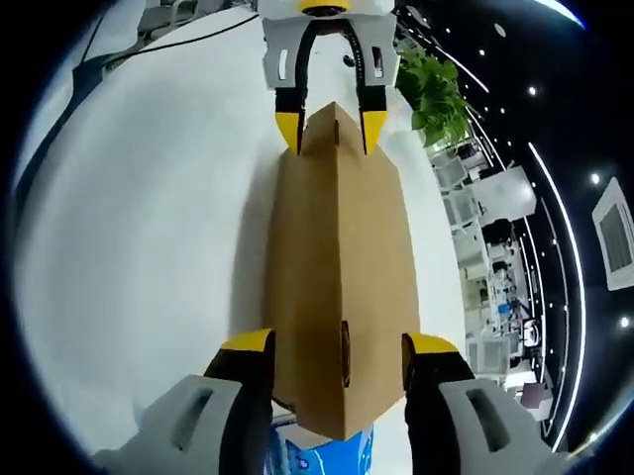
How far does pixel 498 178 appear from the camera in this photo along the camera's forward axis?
3.577 m

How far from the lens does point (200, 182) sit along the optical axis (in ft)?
0.725

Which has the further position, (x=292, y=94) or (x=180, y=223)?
(x=180, y=223)

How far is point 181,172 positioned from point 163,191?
36 millimetres

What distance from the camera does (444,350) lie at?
78mm

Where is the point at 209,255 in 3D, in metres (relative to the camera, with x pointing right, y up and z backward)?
(-0.138, -0.017, -0.208)

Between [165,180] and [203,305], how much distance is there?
15.7 centimetres

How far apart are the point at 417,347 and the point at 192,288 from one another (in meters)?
0.217

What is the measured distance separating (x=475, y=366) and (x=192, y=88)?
256.0 centimetres

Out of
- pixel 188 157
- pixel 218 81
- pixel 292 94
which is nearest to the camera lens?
pixel 292 94

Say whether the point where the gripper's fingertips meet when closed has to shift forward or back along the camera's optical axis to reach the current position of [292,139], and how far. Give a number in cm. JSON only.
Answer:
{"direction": "forward", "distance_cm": 3.6}

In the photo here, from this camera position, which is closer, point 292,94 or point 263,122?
point 292,94

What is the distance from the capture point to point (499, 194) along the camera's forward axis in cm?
345.9

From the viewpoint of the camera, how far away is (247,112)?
0.988 feet

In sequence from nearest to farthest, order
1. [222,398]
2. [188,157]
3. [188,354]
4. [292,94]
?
1. [222,398]
2. [292,94]
3. [188,354]
4. [188,157]

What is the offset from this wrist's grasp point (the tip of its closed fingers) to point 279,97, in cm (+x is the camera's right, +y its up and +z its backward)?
(-5.2, 16.9, -0.6)

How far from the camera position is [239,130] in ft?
0.924

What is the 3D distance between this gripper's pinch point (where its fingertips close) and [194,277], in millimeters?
174

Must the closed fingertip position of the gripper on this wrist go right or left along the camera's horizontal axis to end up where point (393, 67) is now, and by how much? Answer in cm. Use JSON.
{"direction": "right", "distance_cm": 3.6}

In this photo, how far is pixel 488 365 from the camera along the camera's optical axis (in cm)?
131.1

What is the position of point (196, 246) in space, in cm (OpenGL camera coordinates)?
(-15.3, -0.7, -20.2)

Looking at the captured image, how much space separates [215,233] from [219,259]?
3.3cm

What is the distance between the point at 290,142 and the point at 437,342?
0.598 feet

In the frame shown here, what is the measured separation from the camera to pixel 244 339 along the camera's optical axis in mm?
87

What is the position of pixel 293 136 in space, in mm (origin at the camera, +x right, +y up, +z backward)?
(-32, 90, -161)

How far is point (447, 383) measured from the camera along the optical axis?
56mm

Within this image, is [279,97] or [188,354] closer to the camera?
[279,97]
